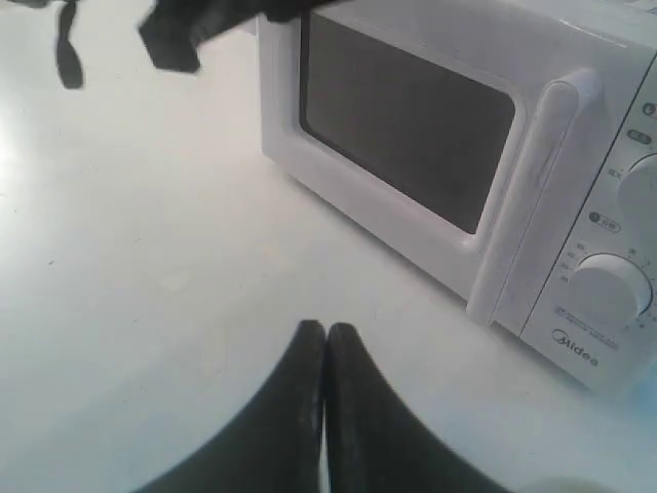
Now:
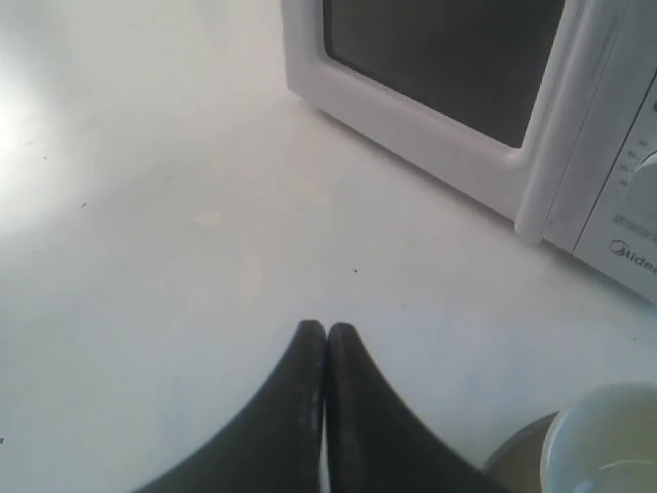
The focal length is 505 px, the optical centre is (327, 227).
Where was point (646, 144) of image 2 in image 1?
[583, 248]
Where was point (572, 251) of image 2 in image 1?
[519, 334]
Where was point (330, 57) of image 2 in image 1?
[304, 130]
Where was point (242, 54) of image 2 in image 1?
[221, 114]
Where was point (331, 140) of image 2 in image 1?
[301, 206]
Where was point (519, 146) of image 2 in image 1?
[474, 233]
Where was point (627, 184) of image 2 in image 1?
[568, 280]
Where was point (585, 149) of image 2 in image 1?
[530, 246]
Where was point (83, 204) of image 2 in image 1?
[51, 260]
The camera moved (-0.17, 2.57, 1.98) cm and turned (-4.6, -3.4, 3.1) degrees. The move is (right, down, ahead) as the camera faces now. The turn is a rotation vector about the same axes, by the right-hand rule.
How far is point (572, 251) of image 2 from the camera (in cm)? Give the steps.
Match in image 1: (519, 334)
Lens distortion: small
Without the rotation = (519, 334) rotated by (4.6, 3.4, -3.1) degrees = (556, 283)
Disparity in y = 283 − 251 = 32 px
Pixels from centre = 283 − 227 = 56 px
Depth = (focal length × move down − pixels from centre × move ahead) ÷ disparity = (505 × 2.57 − 56 × 1.98) ÷ 32 = (1297.85 − 110.88) ÷ 32 = 1186.97 ÷ 32 = 37.1 cm
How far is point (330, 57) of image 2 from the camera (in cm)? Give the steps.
Match in image 1: (304, 130)
Lens distortion: small
Without the rotation = (304, 130) rotated by (4.6, 3.4, -3.1) degrees = (327, 88)
Disparity in y = 88 − 57 = 31 px
Pixels from centre = 88 − 227 = -139 px
Depth = (focal length × move down − pixels from centre × move ahead) ÷ disparity = (505 × 2.57 − (-139) × 1.98) ÷ 31 = (1297.85 − (-275.22)) ÷ 31 = 1573.07 ÷ 31 = 50.7 cm
